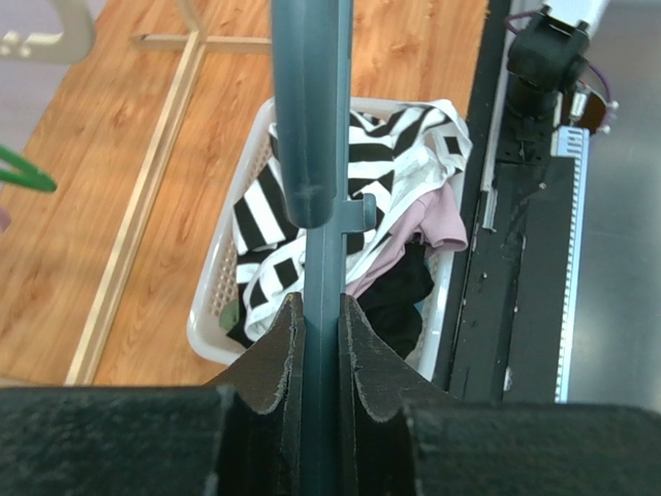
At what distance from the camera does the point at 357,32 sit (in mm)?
742

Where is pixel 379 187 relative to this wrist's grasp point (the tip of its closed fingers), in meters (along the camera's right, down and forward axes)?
(0.051, -0.080, 0.295)

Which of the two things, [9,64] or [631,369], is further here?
[9,64]

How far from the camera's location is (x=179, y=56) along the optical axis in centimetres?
77.6

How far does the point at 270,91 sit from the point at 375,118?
0.291 metres

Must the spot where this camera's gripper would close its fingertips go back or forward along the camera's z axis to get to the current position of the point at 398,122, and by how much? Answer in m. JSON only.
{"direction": "forward", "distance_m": 0.327}

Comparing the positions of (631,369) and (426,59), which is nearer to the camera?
(631,369)

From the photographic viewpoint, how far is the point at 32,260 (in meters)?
0.661

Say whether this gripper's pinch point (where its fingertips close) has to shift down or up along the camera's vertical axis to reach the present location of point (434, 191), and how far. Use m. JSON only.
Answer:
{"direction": "up", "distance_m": 0.079}

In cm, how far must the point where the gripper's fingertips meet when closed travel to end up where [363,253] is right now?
28.8

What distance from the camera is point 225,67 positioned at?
2.466 feet

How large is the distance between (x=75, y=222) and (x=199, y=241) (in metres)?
0.208

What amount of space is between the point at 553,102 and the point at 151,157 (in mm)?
576

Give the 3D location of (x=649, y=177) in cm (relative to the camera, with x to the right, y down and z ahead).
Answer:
(41.8, -9.3, 58.2)

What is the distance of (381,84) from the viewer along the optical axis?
27.49 inches

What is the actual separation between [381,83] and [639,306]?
46.8 centimetres

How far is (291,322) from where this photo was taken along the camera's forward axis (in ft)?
0.369

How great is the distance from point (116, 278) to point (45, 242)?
16.1 centimetres

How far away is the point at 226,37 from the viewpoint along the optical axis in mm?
748

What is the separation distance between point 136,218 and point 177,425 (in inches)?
26.19

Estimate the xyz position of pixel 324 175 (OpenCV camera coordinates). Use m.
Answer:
(-0.001, -0.016, 0.098)

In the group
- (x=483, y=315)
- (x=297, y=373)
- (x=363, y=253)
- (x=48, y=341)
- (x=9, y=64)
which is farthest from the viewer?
(x=9, y=64)

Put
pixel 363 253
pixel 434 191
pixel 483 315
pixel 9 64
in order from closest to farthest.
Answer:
pixel 363 253 → pixel 434 191 → pixel 483 315 → pixel 9 64

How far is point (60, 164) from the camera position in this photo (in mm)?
721

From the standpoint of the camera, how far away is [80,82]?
783mm

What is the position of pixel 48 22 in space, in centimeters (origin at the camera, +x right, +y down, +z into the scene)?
(-47.4, -37.9, 74.1)

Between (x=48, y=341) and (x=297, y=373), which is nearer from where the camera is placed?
(x=297, y=373)
